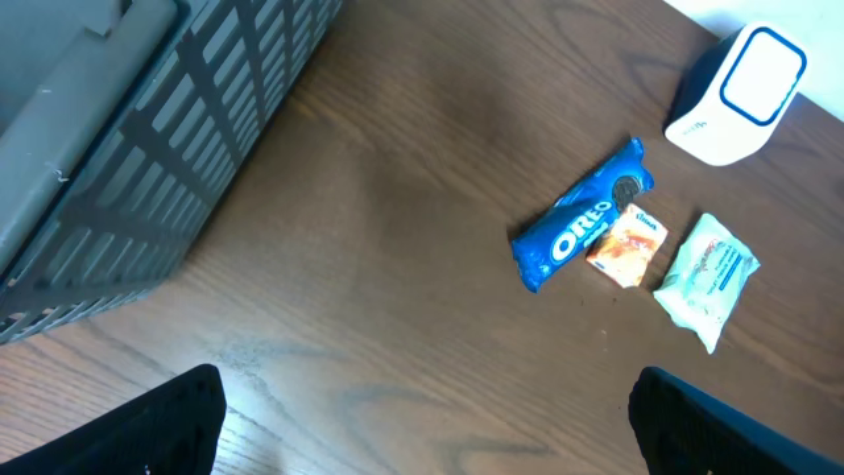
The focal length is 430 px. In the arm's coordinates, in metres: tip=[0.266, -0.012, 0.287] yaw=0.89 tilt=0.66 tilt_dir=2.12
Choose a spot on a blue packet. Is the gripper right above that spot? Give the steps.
Blue packet: pixel (584, 211)
Spot straight below the gripper: (338, 327)
Gap right in the image ≈ 0.225 m
Gap up in the image ≈ 0.109 m
Image right, in the arm's axes = (cos(yaw), sin(yaw)) = (cos(0.89), sin(0.89)) = (0.629, 0.777)
Image up, in the arm's axes = (-sin(yaw), cos(yaw)) = (-0.777, 0.629)
Move = gap right × image right + gap up × image up = 0.225 × (0.629, 0.777) + 0.109 × (-0.777, 0.629) = (0.057, 0.243) m
Goal = tip + move = (0.266, -0.012) + (0.057, 0.243) = (0.323, 0.231) m
Length of the move = √(0.057² + 0.243²) = 0.250 m
Lined up (within 0.02 m)? 0.250 ≥ 0.02, so no
